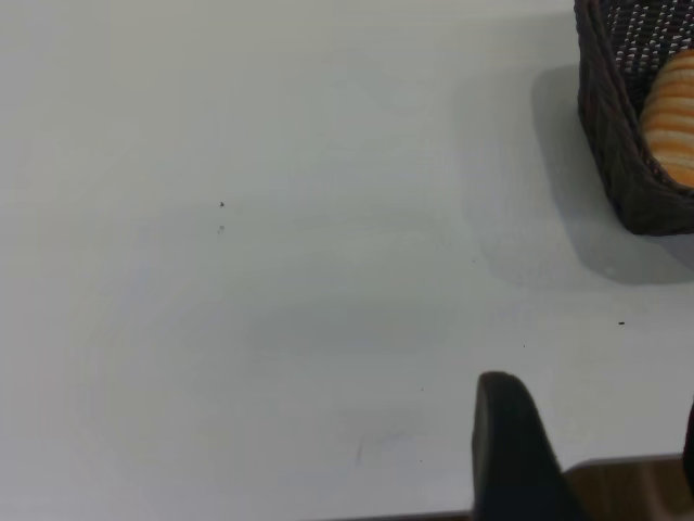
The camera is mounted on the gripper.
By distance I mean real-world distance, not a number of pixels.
range the spot at pixel (286,440) to the spot at pixel (639,25): 39.7 cm
estimated depth of the spot at pixel (286,440): 42.3 cm
the spot at pixel (487,32) z distance from camera: 58.1 cm
depth to the spot at pixel (59,353): 45.3 cm
the spot at pixel (401,50) distance from lens: 57.4 cm
